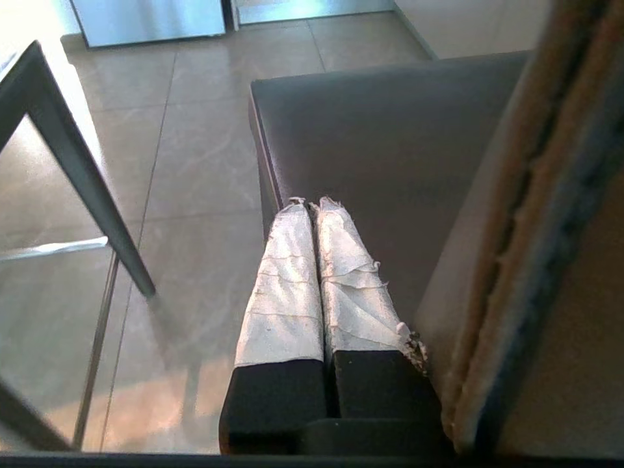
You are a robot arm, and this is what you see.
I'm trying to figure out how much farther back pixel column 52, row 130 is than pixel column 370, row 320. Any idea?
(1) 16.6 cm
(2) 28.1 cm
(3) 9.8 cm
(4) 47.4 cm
(4)
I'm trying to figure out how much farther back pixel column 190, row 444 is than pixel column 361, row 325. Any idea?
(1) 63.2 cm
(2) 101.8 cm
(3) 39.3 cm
(1)
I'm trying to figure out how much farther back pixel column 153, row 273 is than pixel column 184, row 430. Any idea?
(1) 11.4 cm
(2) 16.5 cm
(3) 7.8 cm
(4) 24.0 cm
(4)
